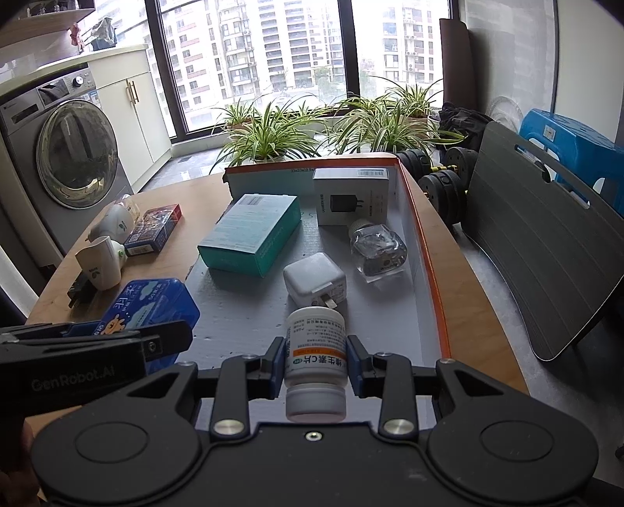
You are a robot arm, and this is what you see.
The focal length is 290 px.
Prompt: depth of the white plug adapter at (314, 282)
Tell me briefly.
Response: Estimated at 21.9 centimeters.

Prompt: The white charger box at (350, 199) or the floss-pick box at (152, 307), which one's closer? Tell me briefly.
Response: Closer: the floss-pick box

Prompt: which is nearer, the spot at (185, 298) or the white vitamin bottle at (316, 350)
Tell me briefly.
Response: That's the white vitamin bottle at (316, 350).

